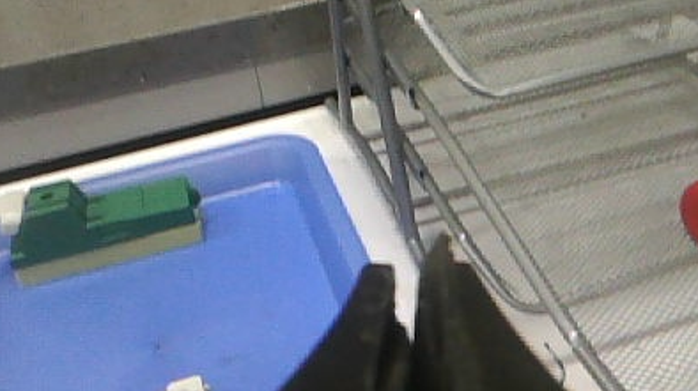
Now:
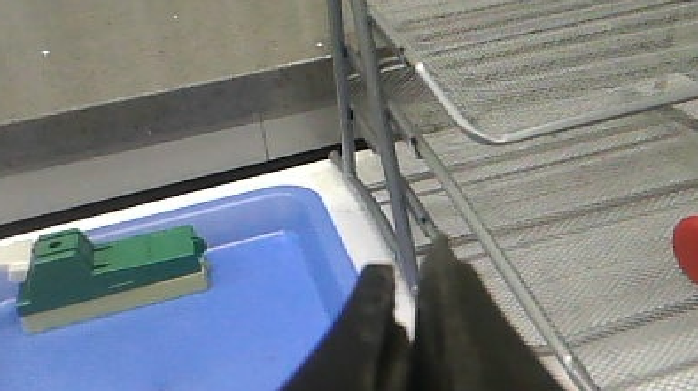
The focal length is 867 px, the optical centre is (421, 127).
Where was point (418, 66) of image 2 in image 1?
[416, 13]
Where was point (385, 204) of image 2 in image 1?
[382, 154]
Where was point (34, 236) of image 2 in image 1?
[25, 186]
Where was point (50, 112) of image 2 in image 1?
[37, 58]
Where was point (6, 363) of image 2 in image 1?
[0, 316]
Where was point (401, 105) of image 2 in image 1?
[397, 52]
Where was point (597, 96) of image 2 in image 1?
[602, 47]
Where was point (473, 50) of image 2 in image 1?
out of view
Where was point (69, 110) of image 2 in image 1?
[57, 56]
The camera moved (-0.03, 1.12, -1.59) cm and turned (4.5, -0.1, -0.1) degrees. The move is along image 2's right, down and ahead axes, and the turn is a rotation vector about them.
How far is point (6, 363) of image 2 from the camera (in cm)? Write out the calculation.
In image 1: (0, 316)
Lens distortion: small
Without the rotation = (0, 316) rotated by (-4.5, 0.1, 0.1) degrees = (-7, 388)
Parallax in y = 388 − 363 = 25 px
Pixels from centre = 388 − 127 = 261 px
Depth = (focal length × move down − pixels from centre × move ahead) ÷ parallax = (867 × 1.12 − 261 × (-1.59)) ÷ 25 = (971.04 − (-414.99)) ÷ 25 = 1386.03 ÷ 25 = 55.4 cm
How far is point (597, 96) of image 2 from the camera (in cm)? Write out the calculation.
In image 1: (602, 47)
Lens distortion: small
Without the rotation = (602, 47) rotated by (-4.5, 0.1, 0.1) degrees = (603, 116)
Parallax in y = 116 − 96 = 20 px
Pixels from centre = 116 − 127 = -11 px
Depth = (focal length × move down − pixels from centre × move ahead) ÷ parallax = (867 × 1.12 − (-11) × (-1.59)) ÷ 20 = (971.04 − 17.49) ÷ 20 = 953.55 ÷ 20 = 47.7 cm
